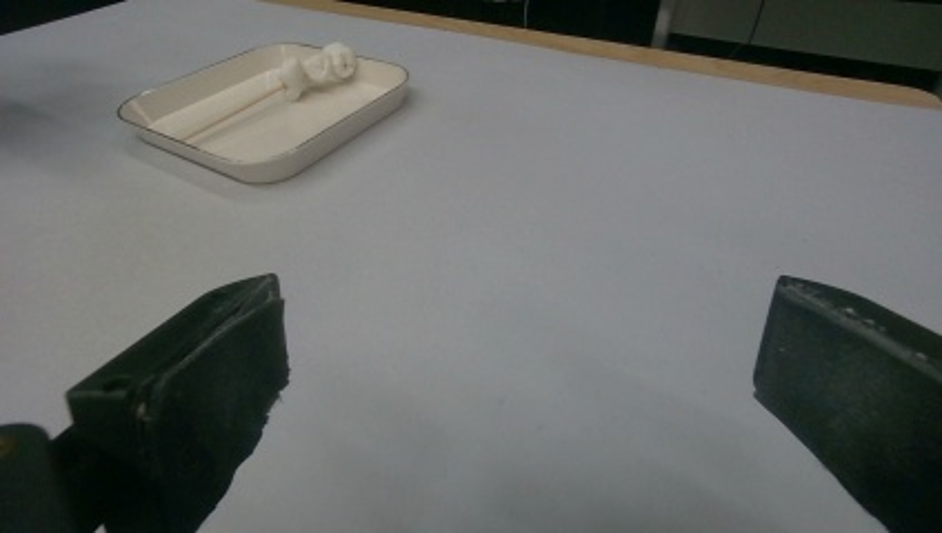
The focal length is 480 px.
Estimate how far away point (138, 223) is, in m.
0.250
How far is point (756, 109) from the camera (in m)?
0.329
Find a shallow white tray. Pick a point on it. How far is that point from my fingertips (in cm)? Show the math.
Where the fingertips would meet: pixel (508, 294), depth ≈ 11.2 cm
Shallow white tray: pixel (265, 143), depth ≈ 30.3 cm
Ahead = object depth − fingertip depth = 30.3 − 11.2 = 19.1 cm
Right of the fingertips ≈ -13.8 cm
Down from the fingertips ≈ -8.4 cm
Straight-line distance = √(ahead² + right² + down²) = √(19.1² + (-13.8)² + (-8.4)²) = 25.0 cm
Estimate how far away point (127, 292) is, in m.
0.214
